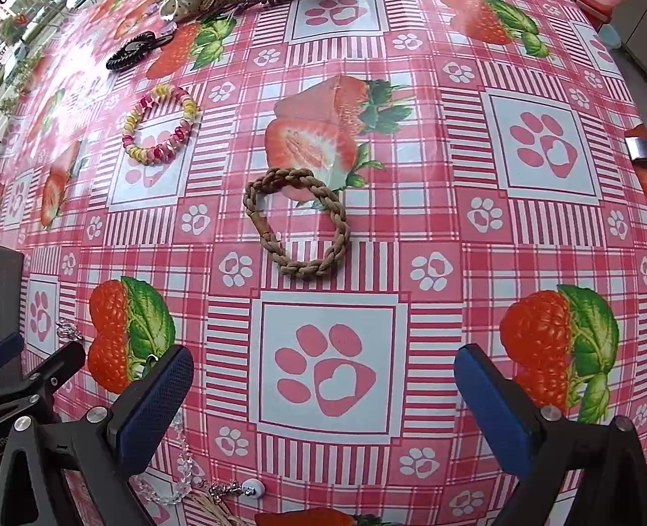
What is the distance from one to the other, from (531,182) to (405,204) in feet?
0.242

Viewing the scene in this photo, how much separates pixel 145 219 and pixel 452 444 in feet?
0.714

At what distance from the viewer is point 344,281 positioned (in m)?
0.145

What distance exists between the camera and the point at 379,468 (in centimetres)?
12.7

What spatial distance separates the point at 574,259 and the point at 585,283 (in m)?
0.015

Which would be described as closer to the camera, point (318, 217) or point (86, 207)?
point (318, 217)

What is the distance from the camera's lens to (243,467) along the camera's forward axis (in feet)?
0.454

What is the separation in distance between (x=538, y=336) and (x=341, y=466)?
116mm

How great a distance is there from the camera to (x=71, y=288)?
181mm

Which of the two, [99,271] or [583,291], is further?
[99,271]

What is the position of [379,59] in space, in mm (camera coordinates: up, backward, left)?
(129, -165, -36)

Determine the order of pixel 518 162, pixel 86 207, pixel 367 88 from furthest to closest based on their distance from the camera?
pixel 86 207
pixel 367 88
pixel 518 162

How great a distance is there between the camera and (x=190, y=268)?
162 millimetres

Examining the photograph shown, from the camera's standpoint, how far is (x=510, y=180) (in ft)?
0.454

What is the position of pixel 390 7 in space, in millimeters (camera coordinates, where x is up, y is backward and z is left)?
(193, -172, -51)

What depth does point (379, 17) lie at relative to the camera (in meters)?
0.172

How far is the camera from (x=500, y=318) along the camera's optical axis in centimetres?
12.9
